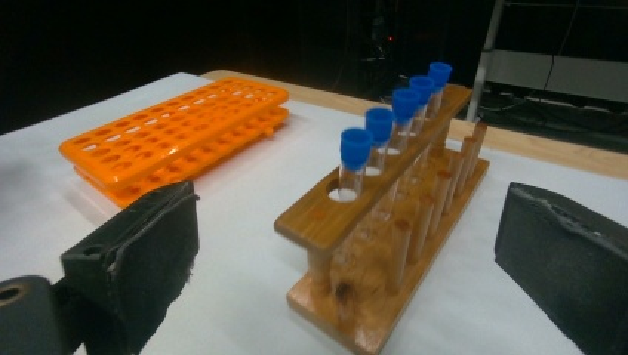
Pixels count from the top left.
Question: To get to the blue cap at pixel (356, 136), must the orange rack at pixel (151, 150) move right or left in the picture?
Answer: right

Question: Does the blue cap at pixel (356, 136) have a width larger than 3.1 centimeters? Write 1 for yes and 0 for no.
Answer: 0

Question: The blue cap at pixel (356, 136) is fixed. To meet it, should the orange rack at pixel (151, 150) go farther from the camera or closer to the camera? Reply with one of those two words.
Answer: closer

